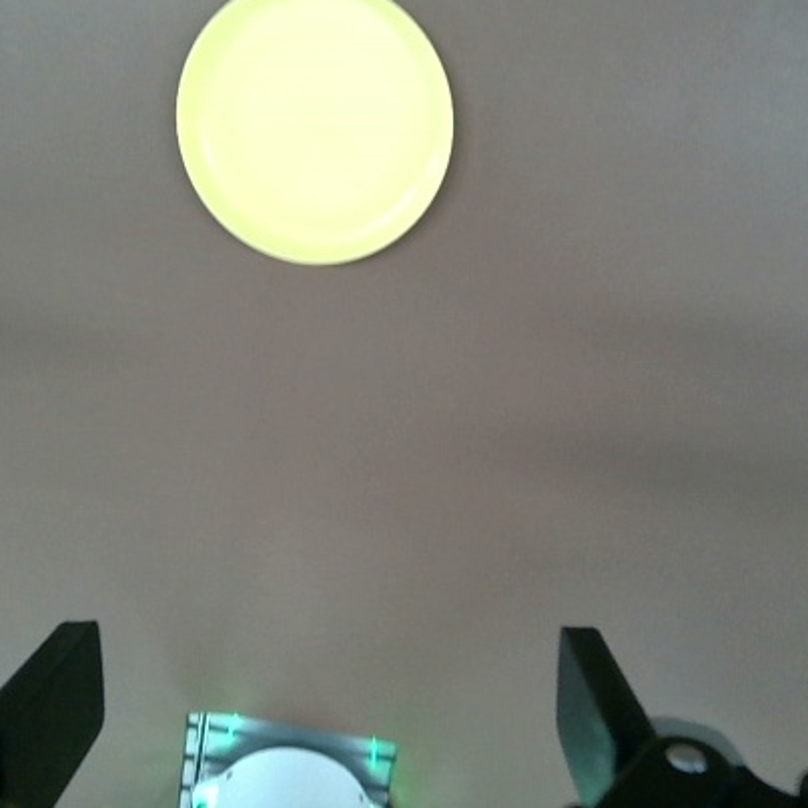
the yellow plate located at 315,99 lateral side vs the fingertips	Left.
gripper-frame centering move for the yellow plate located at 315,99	Left 3.6 centimeters / up 19.6 centimeters.
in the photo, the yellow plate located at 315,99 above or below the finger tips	Above.
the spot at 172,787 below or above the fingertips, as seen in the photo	Below.
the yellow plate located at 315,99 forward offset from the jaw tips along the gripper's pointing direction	38.9 centimeters.
